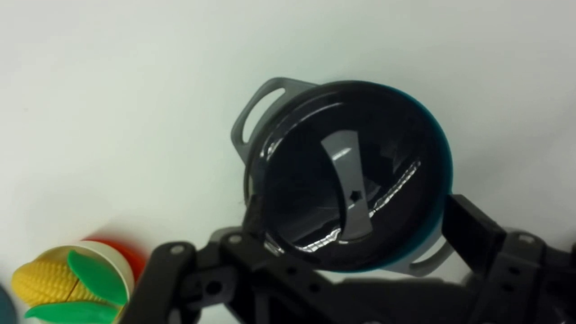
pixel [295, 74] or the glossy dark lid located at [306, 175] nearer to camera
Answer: the glossy dark lid located at [306, 175]
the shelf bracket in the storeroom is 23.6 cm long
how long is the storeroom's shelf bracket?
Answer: 23.6 cm
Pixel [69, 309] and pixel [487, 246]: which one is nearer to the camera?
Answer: pixel [487, 246]
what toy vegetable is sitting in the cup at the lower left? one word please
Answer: corn
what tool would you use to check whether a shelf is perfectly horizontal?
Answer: a spirit level
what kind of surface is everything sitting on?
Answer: it's a plain white surface.
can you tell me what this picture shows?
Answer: a robot gripper is reaching toward a round pot with a shiny dark lid and grey handles, with a toy ear of corn in a container off to the side.
